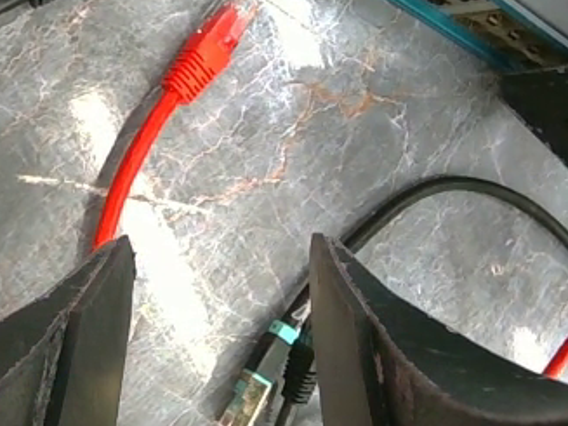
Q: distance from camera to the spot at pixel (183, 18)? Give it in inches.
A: approx. 8.7 in
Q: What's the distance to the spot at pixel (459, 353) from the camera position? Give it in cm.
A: approx. 9.0 cm
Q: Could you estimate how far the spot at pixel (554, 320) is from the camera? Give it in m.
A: approx. 0.365 m
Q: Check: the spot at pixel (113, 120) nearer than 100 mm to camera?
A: no
